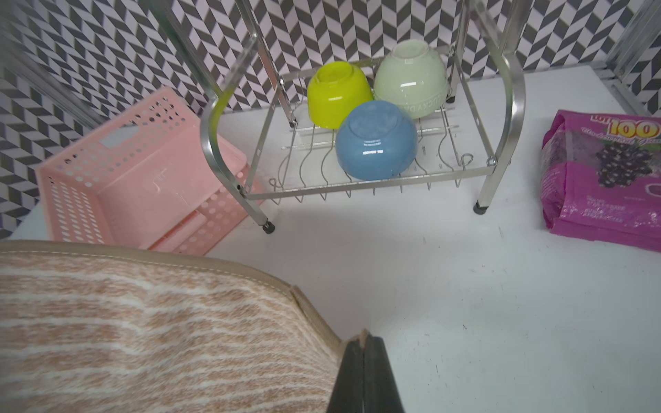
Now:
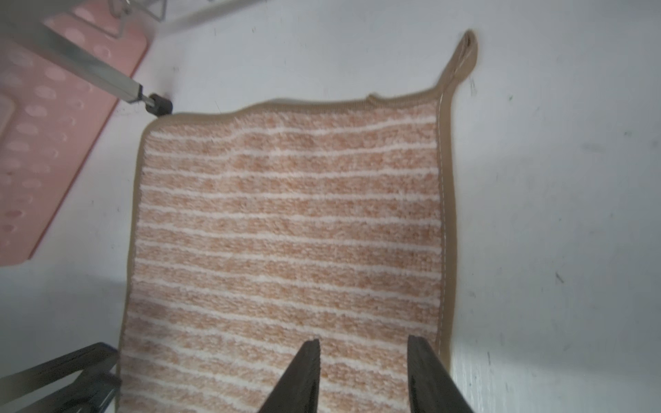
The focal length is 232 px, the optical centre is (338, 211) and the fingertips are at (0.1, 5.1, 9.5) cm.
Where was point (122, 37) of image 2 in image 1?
[251, 192]
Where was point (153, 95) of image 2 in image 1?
[268, 222]
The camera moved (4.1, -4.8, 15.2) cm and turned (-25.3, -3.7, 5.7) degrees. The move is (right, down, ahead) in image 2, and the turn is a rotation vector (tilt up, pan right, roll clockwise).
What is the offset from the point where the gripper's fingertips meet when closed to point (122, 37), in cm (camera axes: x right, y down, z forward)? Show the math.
Same point in image 1: (251, 192)
Lens distortion: small
With the camera's turn undone = (251, 192) rotated by (25.3, 3.7, -5.7) degrees = (250, 89)
Parallax in x = 250 - 122 = 128 px
Pixels from centre = 250 - 338 = -88 px
Depth = (focal length * move right - pixels from centre * move ahead) / parallax = (232 * 4.1 - (-88) * 15.2) / 128 = (951.2 - (-1337.6)) / 128 = 2288.8 / 128 = 17.9 cm
Right of the camera ~ -16.8 cm
Down from the camera ~ -12.6 cm
Offset = (right, down, depth) - fingertips = (-16.8, -12.6, 17.9) - (0.1, 5.1, 9.5) = (-16.9, -17.7, 8.4) cm
If I closed now, would that point be between the fingertips? no
